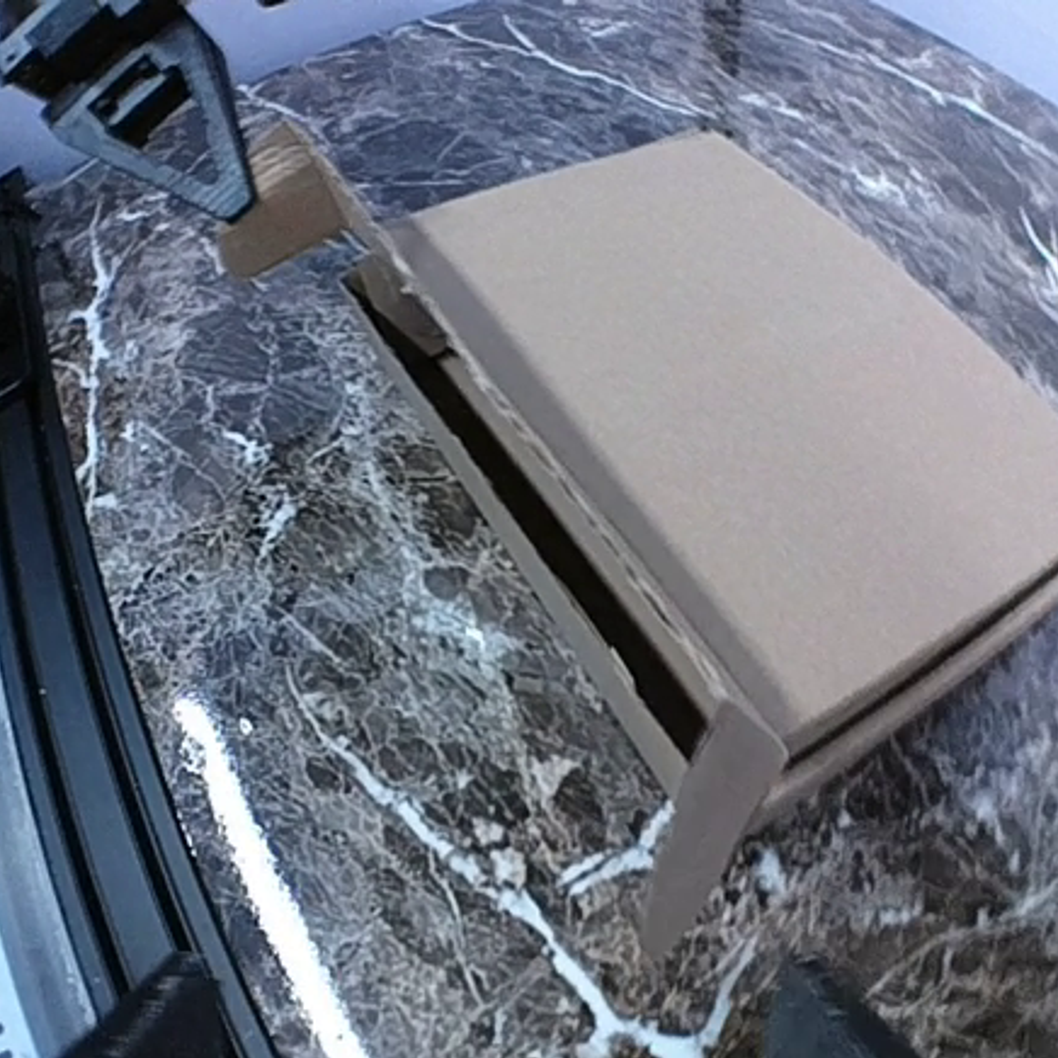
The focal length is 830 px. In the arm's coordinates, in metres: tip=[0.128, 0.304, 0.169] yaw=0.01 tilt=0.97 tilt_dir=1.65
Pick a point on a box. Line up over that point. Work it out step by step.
Box: pixel (777, 496)
Where the gripper would land: (549, 1013)
Gap right in the image ≈ 0.071 m
Gap up in the image ≈ 0.131 m
Image right, in the arm's axes = (cos(yaw), sin(yaw)) = (cos(0.01), sin(0.01)) = (1.000, 0.010)
Image up, in the arm's axes = (-sin(yaw), cos(yaw)) = (-0.010, 1.000)
Move = gap right × image right + gap up × image up = 0.071 × (1.000, 0.010) + 0.131 × (-0.010, 1.000) = (0.070, 0.132) m
New position = tip + move = (0.128, 0.304) + (0.070, 0.132) = (0.198, 0.436) m
Distance to move = √(0.070² + 0.132²) = 0.149 m
Lined up already (within 0.02 m)? 0.149 ≥ 0.02, so no
